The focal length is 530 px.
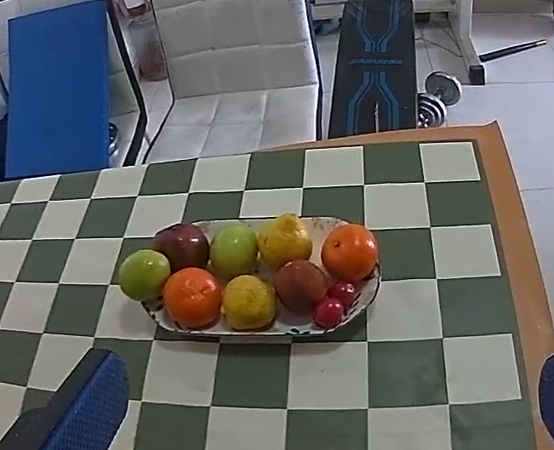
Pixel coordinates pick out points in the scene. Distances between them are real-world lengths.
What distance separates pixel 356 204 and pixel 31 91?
37.74 inches

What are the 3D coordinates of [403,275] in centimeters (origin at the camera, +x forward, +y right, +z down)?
(57.2, 14.0, 5.7)

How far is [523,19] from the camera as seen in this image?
2.166 metres

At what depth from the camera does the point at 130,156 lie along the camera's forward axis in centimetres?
129.0

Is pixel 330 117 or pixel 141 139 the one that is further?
pixel 330 117

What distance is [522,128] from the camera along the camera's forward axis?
1.690 metres

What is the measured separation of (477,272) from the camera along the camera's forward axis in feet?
1.823

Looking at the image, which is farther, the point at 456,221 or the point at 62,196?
the point at 62,196

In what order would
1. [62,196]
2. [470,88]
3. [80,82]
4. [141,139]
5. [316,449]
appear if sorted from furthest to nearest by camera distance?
1. [470,88]
2. [141,139]
3. [80,82]
4. [62,196]
5. [316,449]

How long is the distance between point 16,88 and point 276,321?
40.90 inches

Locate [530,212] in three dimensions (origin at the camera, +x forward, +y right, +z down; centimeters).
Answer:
(145.7, 76.3, -3.5)

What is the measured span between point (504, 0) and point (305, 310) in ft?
7.476

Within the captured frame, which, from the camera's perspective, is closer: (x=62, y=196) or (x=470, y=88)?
(x=62, y=196)

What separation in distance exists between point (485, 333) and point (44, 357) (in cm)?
50.5

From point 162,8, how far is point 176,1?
4.2 cm

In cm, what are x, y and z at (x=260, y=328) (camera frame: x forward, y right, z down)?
(53.7, -1.8, 10.7)

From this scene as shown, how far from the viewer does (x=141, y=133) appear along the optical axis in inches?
53.34

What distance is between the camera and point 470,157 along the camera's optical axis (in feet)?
2.194

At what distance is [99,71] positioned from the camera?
117.8cm

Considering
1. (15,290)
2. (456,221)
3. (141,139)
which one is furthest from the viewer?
(141,139)

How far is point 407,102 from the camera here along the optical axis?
1.651 metres

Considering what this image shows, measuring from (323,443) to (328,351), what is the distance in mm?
100

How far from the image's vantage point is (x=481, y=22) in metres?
2.188
